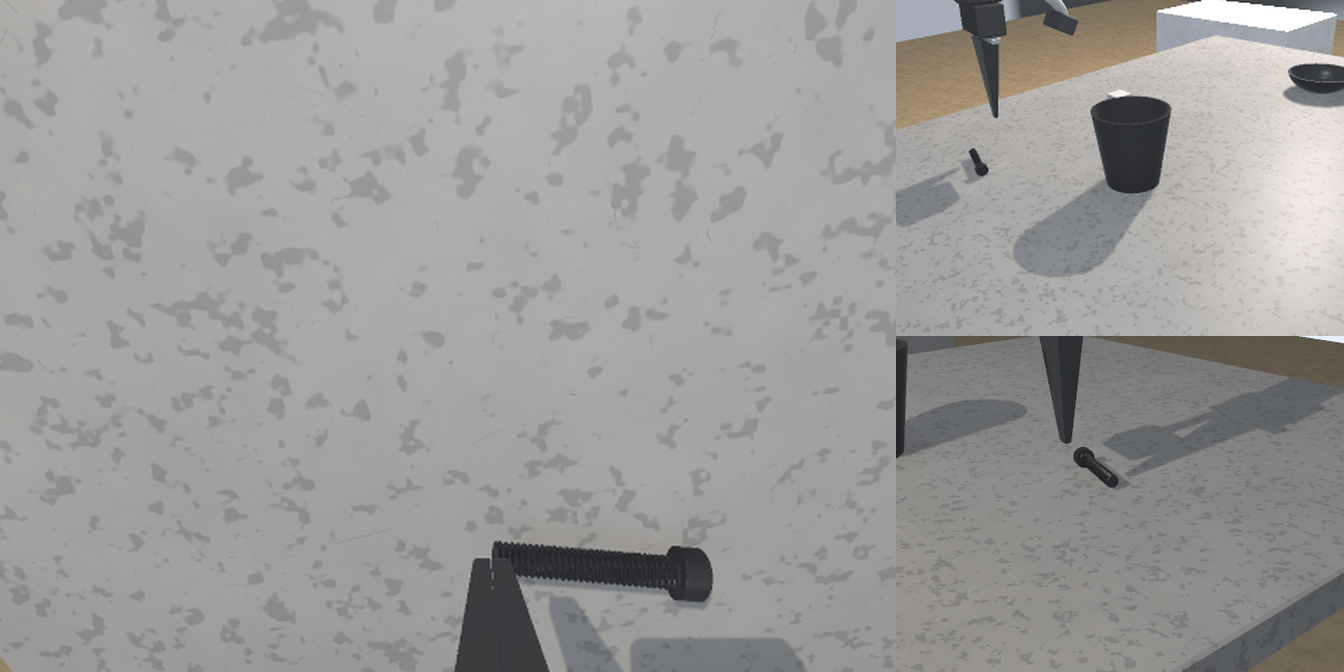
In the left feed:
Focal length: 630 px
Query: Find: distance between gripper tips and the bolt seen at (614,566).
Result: 6.7 centimetres.
